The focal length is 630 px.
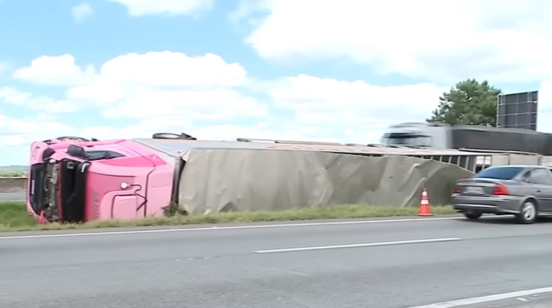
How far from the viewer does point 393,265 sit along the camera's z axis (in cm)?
916

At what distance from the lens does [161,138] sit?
20.4 m

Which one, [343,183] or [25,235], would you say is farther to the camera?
[343,183]

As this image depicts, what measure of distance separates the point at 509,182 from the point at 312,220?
5031 millimetres

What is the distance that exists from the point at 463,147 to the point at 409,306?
23082 millimetres

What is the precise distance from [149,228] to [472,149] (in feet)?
63.0

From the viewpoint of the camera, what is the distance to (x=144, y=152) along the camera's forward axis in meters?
17.3

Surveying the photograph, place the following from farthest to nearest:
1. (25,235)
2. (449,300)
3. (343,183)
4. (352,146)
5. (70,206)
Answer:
(352,146)
(343,183)
(70,206)
(25,235)
(449,300)

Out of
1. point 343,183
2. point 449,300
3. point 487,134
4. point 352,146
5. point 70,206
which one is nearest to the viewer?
point 449,300

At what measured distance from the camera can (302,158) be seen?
720 inches

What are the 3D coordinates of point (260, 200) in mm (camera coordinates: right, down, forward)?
(-425, 1300, 17594)

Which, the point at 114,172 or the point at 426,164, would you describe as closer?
the point at 114,172

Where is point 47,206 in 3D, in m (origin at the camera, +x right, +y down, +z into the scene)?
(-6.07, 1.39, 16.69)

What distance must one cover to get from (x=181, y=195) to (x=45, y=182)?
3683mm

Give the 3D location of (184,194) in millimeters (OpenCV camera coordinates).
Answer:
(-2421, 1067, 16578)

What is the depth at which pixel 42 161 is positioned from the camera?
680 inches

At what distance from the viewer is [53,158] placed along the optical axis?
1645cm

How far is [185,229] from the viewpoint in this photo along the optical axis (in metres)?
14.0

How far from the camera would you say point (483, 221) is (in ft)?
53.1

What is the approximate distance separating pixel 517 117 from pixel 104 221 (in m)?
29.3

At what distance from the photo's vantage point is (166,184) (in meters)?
16.6

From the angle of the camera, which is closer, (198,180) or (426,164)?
(198,180)

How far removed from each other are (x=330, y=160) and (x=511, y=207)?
5.50m
